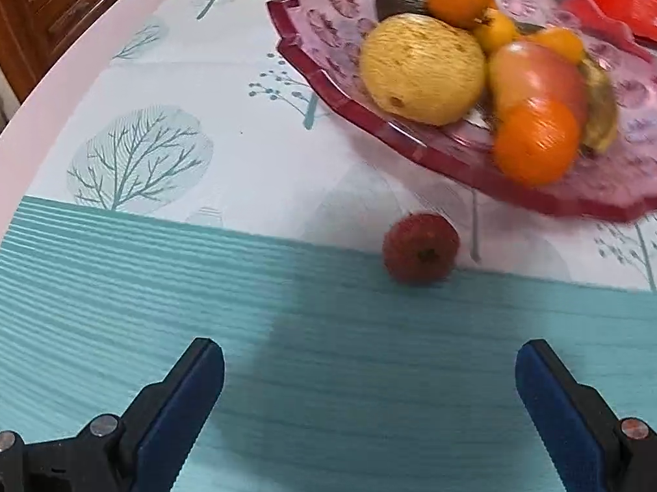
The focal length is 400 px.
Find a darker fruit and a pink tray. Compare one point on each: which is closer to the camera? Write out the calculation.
Darker fruit: at (419, 248), depth ≈ 17.0 cm
Pink tray: at (322, 14), depth ≈ 21.8 cm
Compare the depths: 17.0 < 21.8
Answer: darker fruit
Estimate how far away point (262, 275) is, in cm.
18.4
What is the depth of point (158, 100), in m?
0.23
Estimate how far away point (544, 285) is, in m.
0.20
